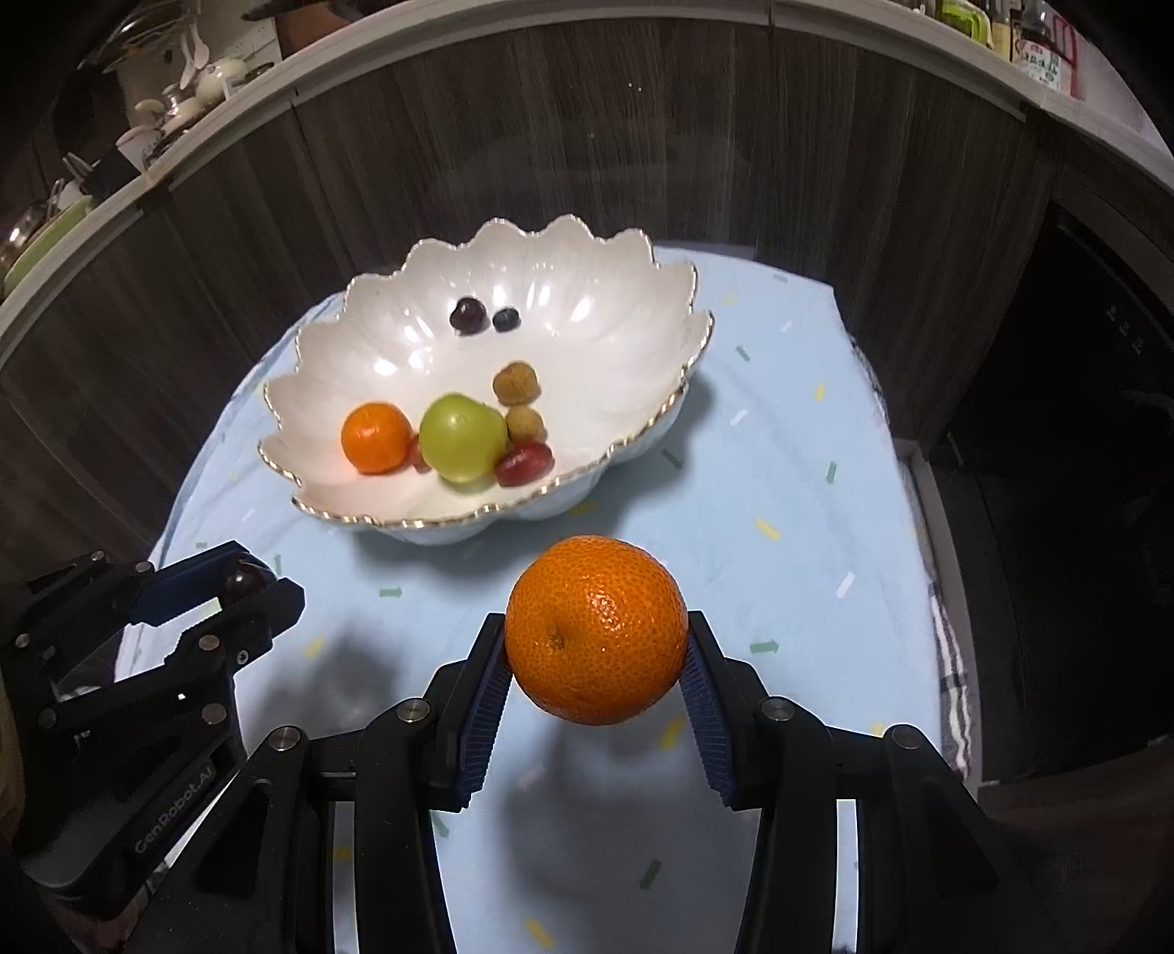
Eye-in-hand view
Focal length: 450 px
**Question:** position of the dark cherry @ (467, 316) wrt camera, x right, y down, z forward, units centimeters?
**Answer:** (-9.9, -14.7, 32.2)

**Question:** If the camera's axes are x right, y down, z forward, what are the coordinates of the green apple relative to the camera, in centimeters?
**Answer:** (-6.7, -3.7, 22.3)

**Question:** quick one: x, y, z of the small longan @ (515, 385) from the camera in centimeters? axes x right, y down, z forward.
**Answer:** (-4.8, -7.3, 26.9)

